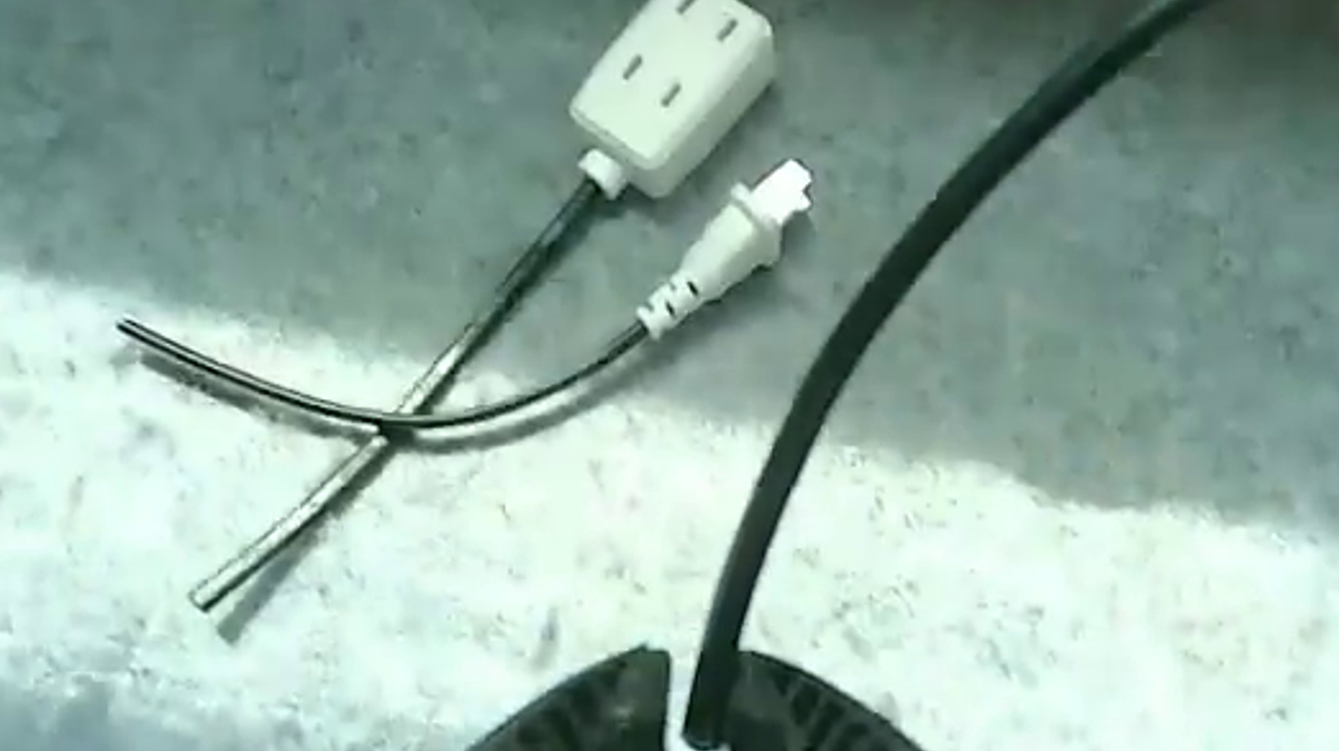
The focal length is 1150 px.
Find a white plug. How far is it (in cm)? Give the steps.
Location: (742, 234)
Endpoints: (674, 327), (802, 164)
Apparent span = √((802 − 674)² + (327 − 164)²) = 207 px
Physical span ≈ 5.0 cm
Depth = focal length × physical span / apparent span = 1150 × 5.0 / 207 = 27.8 cm
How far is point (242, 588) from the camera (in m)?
0.26
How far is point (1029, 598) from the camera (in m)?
0.26
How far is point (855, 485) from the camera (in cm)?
26.8
